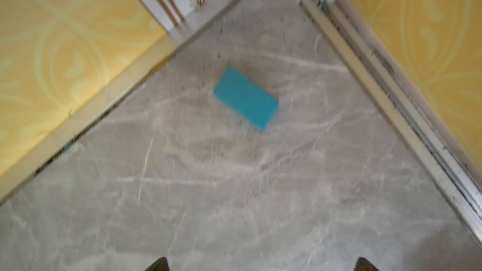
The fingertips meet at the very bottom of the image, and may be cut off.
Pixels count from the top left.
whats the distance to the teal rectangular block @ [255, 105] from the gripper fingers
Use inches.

5.2 in away.

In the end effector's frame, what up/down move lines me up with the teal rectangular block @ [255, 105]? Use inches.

You'd move 2.0 in up.

